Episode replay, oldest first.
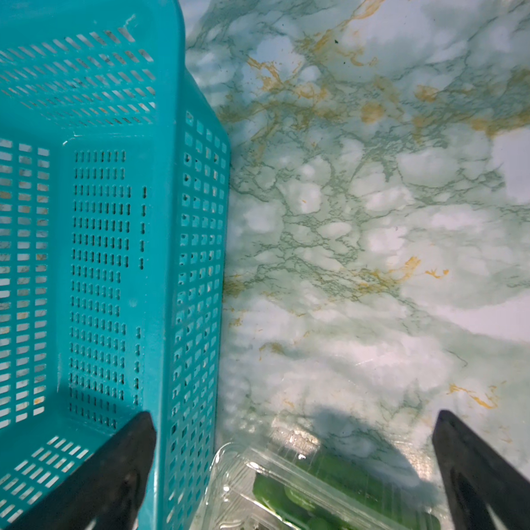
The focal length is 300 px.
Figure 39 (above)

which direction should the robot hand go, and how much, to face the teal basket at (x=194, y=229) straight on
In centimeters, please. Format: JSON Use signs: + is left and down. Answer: {"left_cm": 5.4, "down_cm": -2.5}
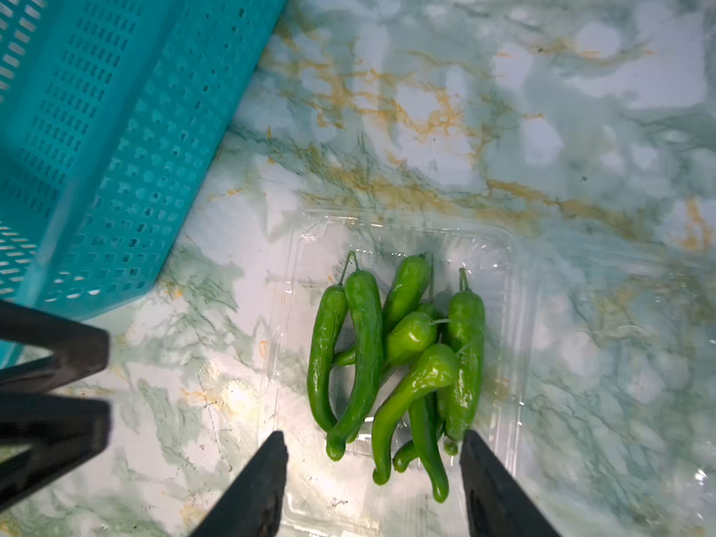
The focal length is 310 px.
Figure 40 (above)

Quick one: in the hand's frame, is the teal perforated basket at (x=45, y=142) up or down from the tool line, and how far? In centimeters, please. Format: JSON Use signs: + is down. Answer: {"down_cm": -5.9}
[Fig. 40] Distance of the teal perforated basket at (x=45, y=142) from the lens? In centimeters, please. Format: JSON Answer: {"value_cm": 28.7}
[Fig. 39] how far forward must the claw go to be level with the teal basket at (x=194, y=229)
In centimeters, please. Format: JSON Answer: {"value_cm": 10.1}
